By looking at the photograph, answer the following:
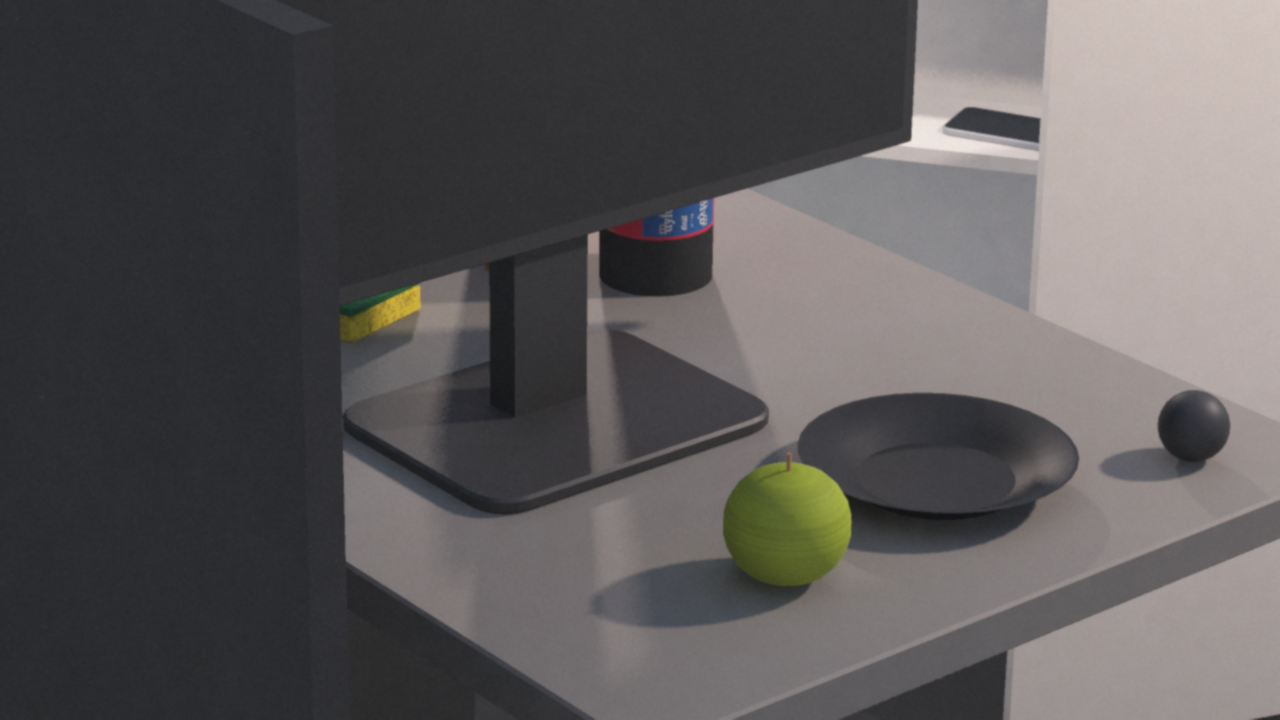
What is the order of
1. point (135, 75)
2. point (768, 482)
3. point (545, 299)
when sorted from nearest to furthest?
point (135, 75) < point (768, 482) < point (545, 299)

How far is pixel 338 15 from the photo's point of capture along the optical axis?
1899 mm

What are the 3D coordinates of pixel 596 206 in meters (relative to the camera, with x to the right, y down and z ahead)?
(-0.026, -0.091, 2.067)

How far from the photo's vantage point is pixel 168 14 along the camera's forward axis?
5.038 ft

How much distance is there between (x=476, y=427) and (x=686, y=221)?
0.883ft

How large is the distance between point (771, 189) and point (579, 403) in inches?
68.55

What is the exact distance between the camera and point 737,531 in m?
1.896

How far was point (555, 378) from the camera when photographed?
2105 millimetres

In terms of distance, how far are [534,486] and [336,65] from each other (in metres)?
0.275

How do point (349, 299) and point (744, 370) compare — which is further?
point (744, 370)

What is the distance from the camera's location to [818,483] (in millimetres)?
1899

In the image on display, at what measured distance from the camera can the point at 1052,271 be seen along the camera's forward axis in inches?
130.77

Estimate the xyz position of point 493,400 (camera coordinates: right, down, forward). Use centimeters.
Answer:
(-8.9, 2.4, 210.8)

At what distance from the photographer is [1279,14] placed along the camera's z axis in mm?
3301

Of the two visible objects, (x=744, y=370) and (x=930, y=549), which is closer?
(x=930, y=549)

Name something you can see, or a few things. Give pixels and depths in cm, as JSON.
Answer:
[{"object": "ball", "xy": [1193, 425], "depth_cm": 204.8}]

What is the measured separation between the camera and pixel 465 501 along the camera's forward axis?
6.581ft

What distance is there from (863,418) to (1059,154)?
1235mm
